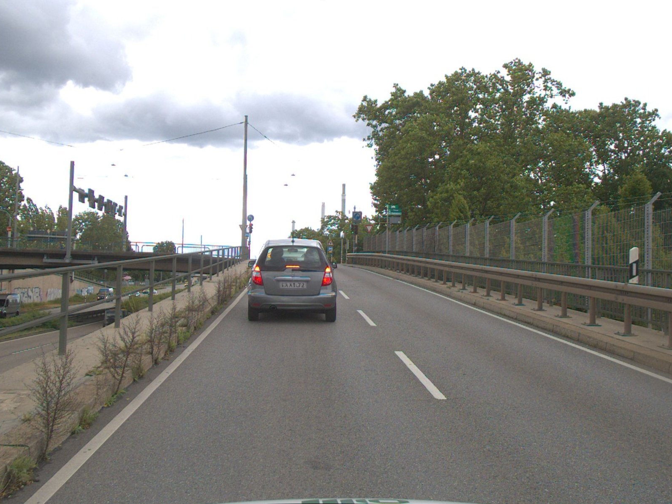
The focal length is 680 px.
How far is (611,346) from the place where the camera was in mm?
10455

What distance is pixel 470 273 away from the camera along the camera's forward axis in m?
20.6

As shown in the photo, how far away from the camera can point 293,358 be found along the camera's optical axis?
361 inches

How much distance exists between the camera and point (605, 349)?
1058 centimetres

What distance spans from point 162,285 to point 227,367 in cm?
570

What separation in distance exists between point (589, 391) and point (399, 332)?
5078 millimetres

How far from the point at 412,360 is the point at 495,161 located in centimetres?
3545

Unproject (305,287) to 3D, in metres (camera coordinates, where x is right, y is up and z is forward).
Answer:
(-0.59, -0.65, 13.05)

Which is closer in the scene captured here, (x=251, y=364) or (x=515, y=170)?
(x=251, y=364)

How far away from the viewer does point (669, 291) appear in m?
9.83

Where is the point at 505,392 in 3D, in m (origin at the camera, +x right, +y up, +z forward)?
(1.82, -1.44, 7.33)

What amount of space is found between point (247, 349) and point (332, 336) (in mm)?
1996

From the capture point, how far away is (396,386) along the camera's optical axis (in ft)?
24.9

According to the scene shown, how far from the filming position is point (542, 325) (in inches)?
528

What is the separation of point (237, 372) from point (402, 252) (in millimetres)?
29248

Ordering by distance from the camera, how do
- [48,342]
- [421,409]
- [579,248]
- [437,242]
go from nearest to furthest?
[421,409], [579,248], [437,242], [48,342]

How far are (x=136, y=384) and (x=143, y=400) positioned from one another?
70 centimetres

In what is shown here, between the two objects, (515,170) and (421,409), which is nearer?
(421,409)

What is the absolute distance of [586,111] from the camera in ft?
230

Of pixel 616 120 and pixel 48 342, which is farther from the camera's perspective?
pixel 616 120

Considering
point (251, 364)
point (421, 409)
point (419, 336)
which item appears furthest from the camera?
point (419, 336)

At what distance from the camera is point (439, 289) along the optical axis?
22.5 meters

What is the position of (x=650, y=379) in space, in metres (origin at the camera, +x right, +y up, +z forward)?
(3.81, -1.47, 8.32)
